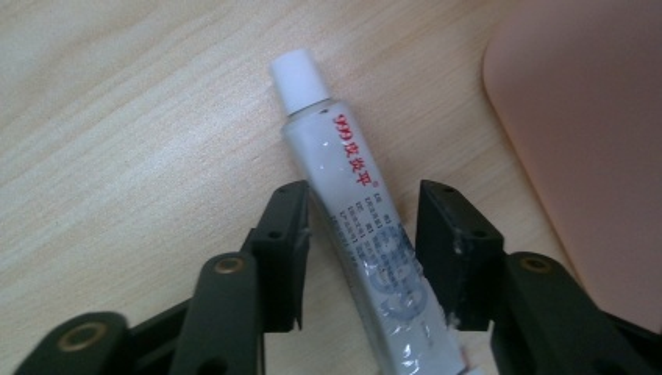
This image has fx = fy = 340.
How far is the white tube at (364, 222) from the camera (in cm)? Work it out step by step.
Physical size ≈ 2.2 cm
Endpoints: (331, 239), (394, 208)
Size in pixels = sqrt((394 - 331)^2 + (239 - 208)^2) = 70 px
Depth = focal length * physical size / size in pixels = 340 * 2.2 / 70 = 10.7 cm
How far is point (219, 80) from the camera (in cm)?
10.9
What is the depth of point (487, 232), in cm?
7.1
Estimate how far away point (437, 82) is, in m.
0.116
